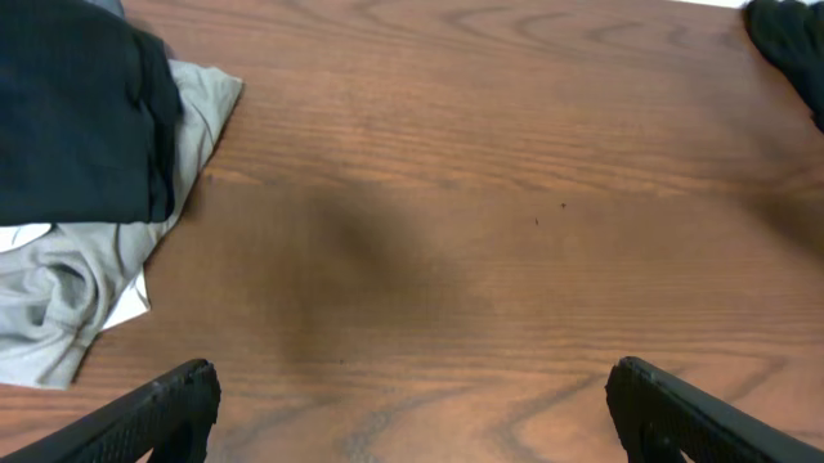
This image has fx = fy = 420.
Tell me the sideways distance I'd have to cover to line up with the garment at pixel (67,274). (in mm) 218 mm to the left.
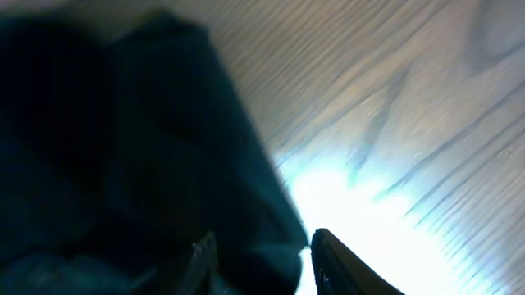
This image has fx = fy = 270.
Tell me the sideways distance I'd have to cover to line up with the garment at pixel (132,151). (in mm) 90 mm to the left.
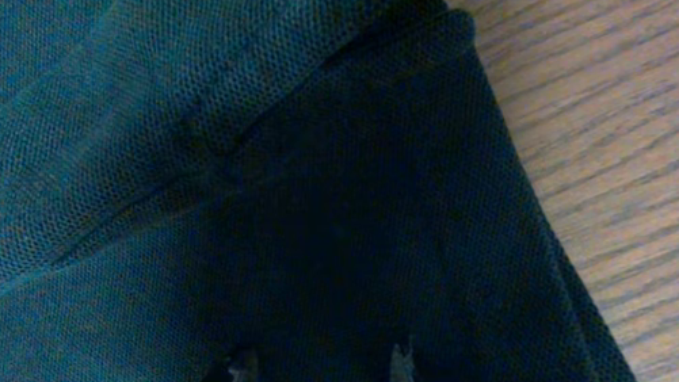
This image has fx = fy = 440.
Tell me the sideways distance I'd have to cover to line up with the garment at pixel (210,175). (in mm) 25 mm to the left.
